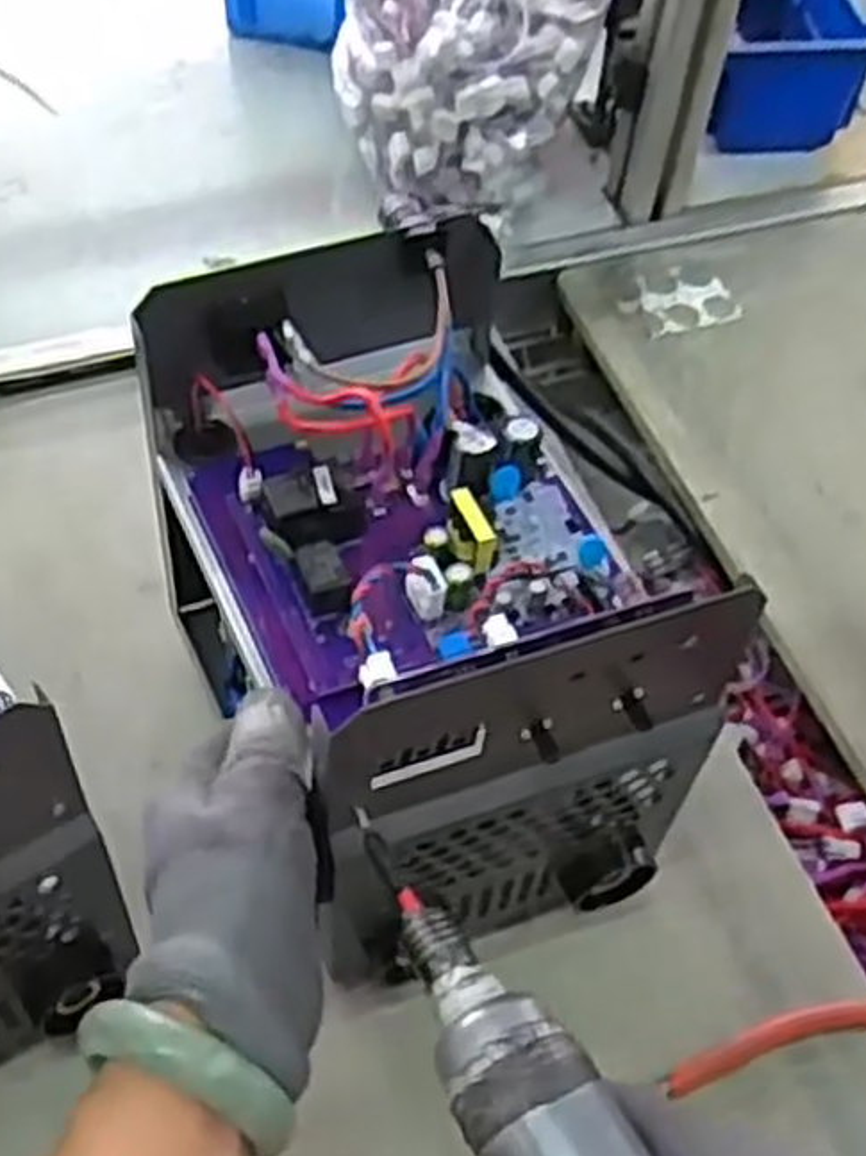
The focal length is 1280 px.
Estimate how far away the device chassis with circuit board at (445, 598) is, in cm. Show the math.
Opposite edges: (308, 251), (601, 911)
True size ≈ 28.4 cm
Size in pixels = √((601 - 308)² + (911 - 251)²) = 722 px
Distance = focal length × true size / size in pixels = 1280 × 28.4 / 722 = 50.3 cm
